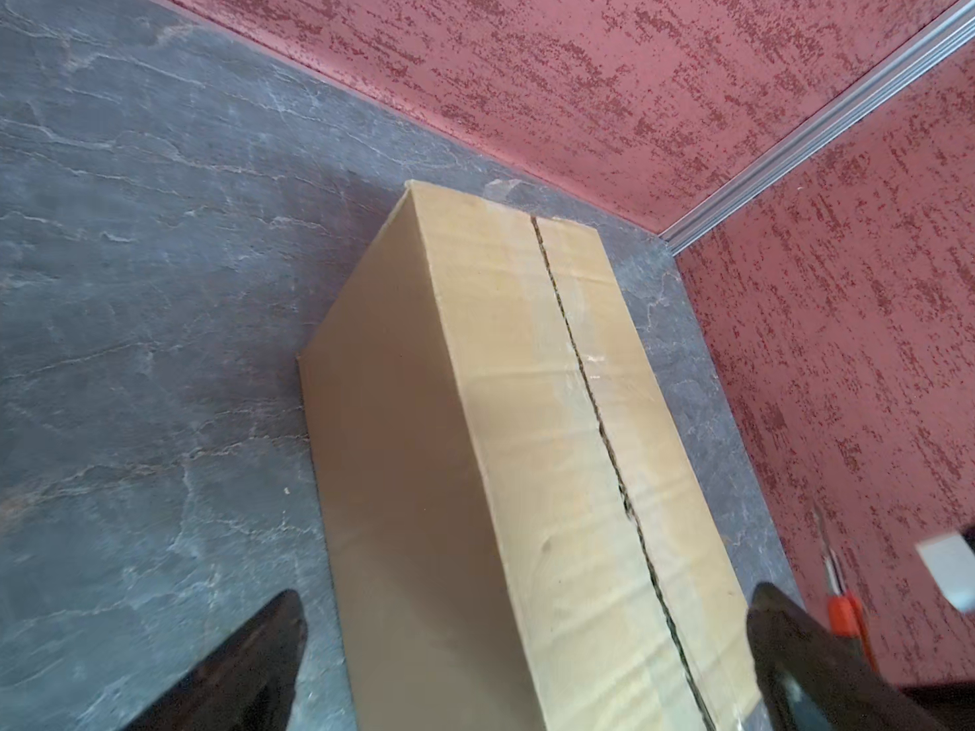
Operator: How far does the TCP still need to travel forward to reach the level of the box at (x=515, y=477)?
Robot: roughly 6.0 centimetres
